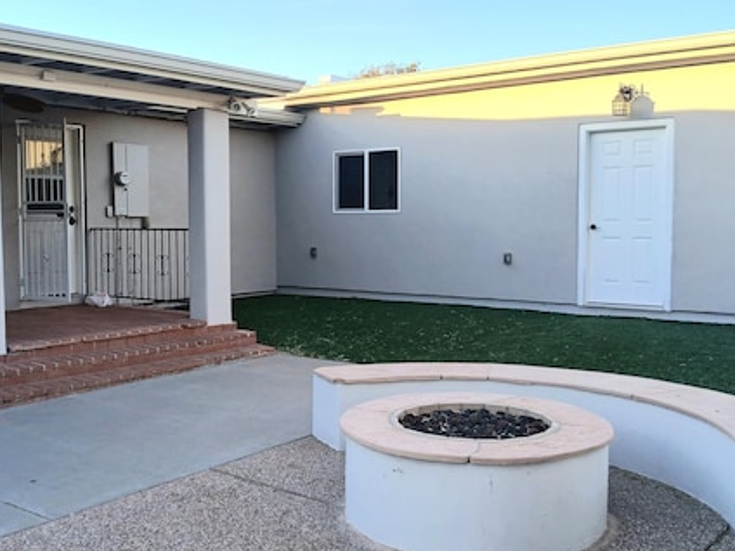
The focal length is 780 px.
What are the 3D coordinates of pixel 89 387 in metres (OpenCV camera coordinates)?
(-2.24, 0.90, 6.18)

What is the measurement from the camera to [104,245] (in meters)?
9.86

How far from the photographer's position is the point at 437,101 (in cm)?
1130

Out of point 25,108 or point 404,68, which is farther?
point 404,68

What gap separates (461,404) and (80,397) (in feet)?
10.6

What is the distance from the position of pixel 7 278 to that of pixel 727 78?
8458mm

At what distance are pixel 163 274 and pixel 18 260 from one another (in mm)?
2352

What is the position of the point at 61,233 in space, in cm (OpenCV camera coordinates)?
(-354, -49, 887)

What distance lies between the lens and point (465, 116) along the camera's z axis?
435 inches

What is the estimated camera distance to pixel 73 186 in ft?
31.0

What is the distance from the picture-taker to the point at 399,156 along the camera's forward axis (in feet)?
38.3

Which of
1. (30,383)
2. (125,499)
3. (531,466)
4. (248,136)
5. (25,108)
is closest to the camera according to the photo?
(531,466)

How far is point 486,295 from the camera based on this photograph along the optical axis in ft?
36.3

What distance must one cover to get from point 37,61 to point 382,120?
644cm

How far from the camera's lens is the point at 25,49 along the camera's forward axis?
576 centimetres

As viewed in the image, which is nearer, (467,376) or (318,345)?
(467,376)

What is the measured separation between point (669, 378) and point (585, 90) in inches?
192

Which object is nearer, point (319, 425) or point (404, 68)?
point (319, 425)

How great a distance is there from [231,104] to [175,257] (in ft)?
11.7

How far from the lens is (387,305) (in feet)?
37.4

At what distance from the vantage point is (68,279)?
8762mm

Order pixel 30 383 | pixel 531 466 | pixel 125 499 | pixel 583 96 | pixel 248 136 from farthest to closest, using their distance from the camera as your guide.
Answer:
pixel 248 136, pixel 583 96, pixel 30 383, pixel 125 499, pixel 531 466

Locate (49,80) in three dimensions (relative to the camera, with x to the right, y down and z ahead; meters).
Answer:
(-2.68, -1.64, 6.43)
